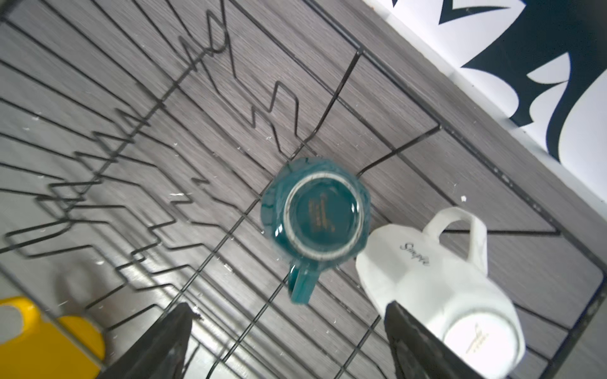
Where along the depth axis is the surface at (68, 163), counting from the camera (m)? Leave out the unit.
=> 0.247
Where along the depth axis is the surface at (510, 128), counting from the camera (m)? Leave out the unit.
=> 0.309
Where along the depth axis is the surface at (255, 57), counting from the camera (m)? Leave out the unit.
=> 0.266
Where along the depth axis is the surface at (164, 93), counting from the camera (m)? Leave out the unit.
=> 0.255
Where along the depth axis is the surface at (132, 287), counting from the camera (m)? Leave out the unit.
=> 0.246
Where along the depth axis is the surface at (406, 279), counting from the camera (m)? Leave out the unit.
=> 0.153
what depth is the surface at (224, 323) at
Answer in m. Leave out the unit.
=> 0.249
